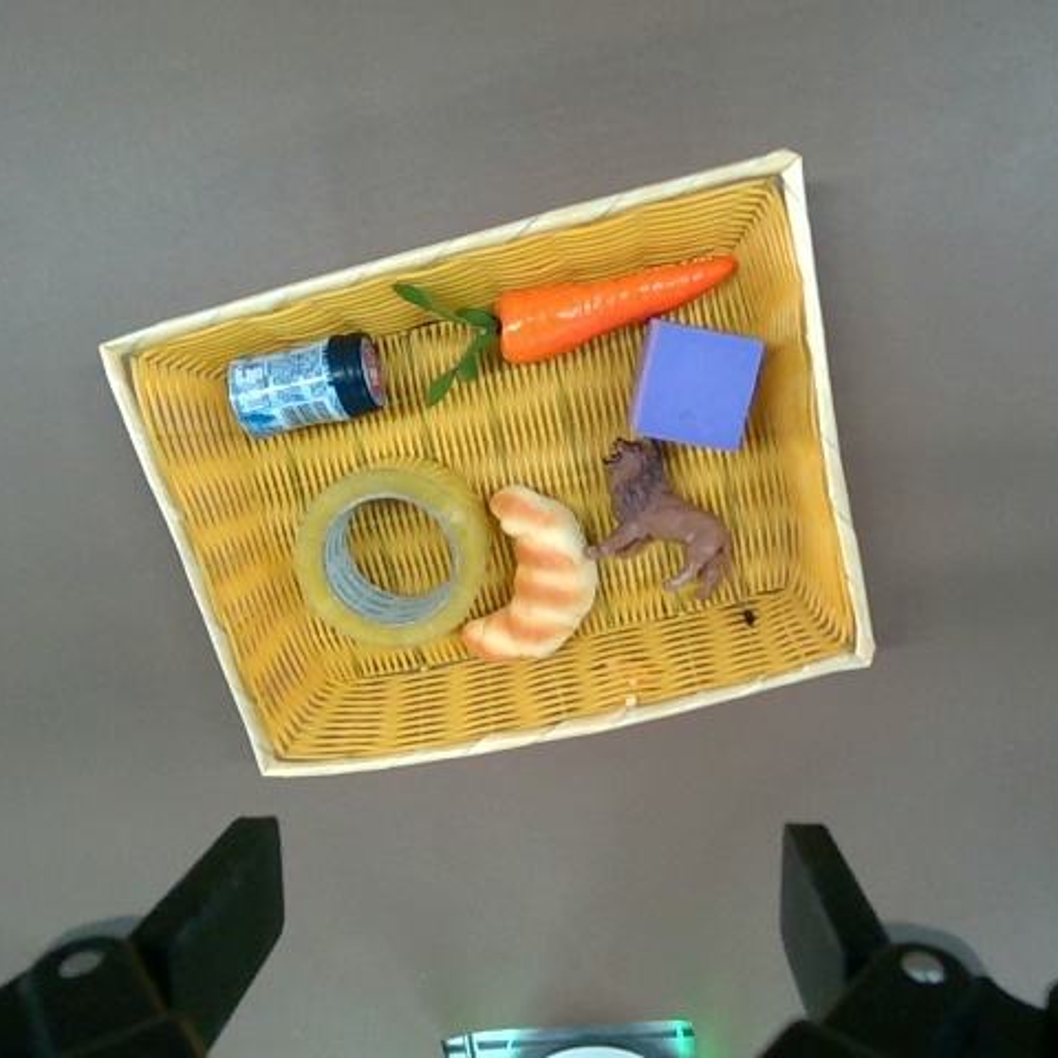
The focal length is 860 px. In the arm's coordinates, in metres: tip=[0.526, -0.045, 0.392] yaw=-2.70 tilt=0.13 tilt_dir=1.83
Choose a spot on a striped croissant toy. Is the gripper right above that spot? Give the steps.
Striped croissant toy: at (554, 589)
Spot straight below the gripper: (586, 479)
Error right in the picture ~ -0.020 m
Error up in the picture ~ -0.063 m
Picture right, in the arm's axes = (cos(yaw), sin(yaw)) = (cos(-2.70), sin(-2.70)) = (-0.904, -0.427)
Picture up, in the arm's axes = (-sin(yaw), cos(yaw)) = (0.427, -0.904)
Move = error right * picture right + error up * picture up = -0.020 * (-0.904, -0.427) + (-0.063) * (0.427, -0.904) = (-0.009, 0.065) m
Target = tip + move = (0.526, -0.045) + (-0.009, 0.065) = (0.517, 0.020) m
Length of the move = sqrt((-0.009)**2 + 0.065**2) = 0.066 m
Lined up (within 0.02 m)? 0.066 >= 0.02, so no
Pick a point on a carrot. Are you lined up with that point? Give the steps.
Carrot: at (543, 320)
Spot straight below the gripper: (586, 479)
Error right in the picture ~ -0.023 m
Error up in the picture ~ 0.098 m
Picture right, in the arm's axes = (cos(yaw), sin(yaw)) = (cos(-2.70), sin(-2.70)) = (-0.904, -0.427)
Picture up, in the arm's axes = (-sin(yaw), cos(yaw)) = (0.427, -0.904)
Move = error right * picture right + error up * picture up = -0.023 * (-0.904, -0.427) + 0.098 * (0.427, -0.904) = (0.063, -0.079) m
Target = tip + move = (0.526, -0.045) + (0.063, -0.079) = (0.589, -0.124) m
Length of the move = sqrt(0.063**2 + (-0.079)**2) = 0.101 m
Lined up (within 0.02 m)? 0.101 >= 0.02, so no
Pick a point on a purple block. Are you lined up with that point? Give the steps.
Purple block: at (695, 384)
Spot straight below the gripper: (586, 479)
Error right in the picture ~ 0.061 m
Error up in the picture ~ 0.064 m
Picture right, in the arm's axes = (cos(yaw), sin(yaw)) = (cos(-2.70), sin(-2.70)) = (-0.904, -0.427)
Picture up, in the arm's axes = (-sin(yaw), cos(yaw)) = (0.427, -0.904)
Move = error right * picture right + error up * picture up = 0.061 * (-0.904, -0.427) + 0.064 * (0.427, -0.904) = (-0.028, -0.084) m
Target = tip + move = (0.526, -0.045) + (-0.028, -0.084) = (0.498, -0.129) m
Length of the move = sqrt((-0.028)**2 + (-0.084)**2) = 0.089 m
Lined up (within 0.02 m)? 0.089 >= 0.02, so no
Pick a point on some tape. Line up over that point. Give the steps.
Tape: at (349, 600)
Spot straight below the gripper: (586, 479)
Error right in the picture ~ -0.145 m
Error up in the picture ~ -0.066 m
Picture right, in the arm's axes = (cos(yaw), sin(yaw)) = (cos(-2.70), sin(-2.70)) = (-0.904, -0.427)
Picture up, in the arm's axes = (-sin(yaw), cos(yaw)) = (0.427, -0.904)
Move = error right * picture right + error up * picture up = -0.145 * (-0.904, -0.427) + (-0.066) * (0.427, -0.904) = (0.103, 0.122) m
Target = tip + move = (0.526, -0.045) + (0.103, 0.122) = (0.629, 0.077) m
Length of the move = sqrt(0.103**2 + 0.122**2) = 0.160 m
Lined up before moving (within 0.02 m)? 0.160 >= 0.02, so no
